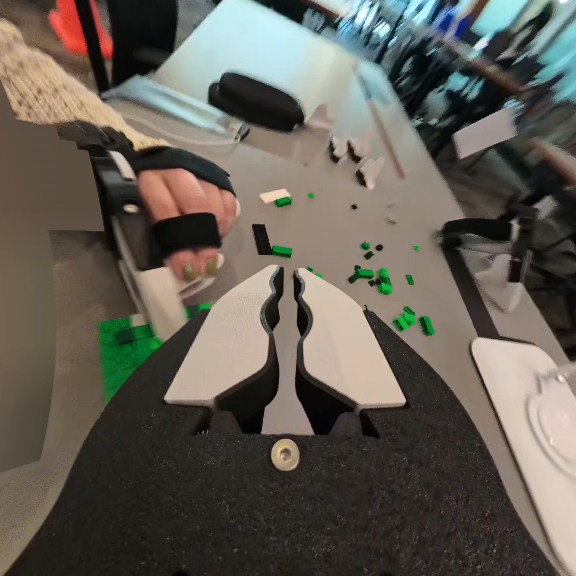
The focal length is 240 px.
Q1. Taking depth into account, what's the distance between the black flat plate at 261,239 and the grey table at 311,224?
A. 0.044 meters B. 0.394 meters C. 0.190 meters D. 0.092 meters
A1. D

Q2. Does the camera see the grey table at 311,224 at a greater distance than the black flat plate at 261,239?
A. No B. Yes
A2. B

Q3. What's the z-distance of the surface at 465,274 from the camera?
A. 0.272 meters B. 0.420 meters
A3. B

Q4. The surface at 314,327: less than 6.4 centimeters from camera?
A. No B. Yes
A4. A

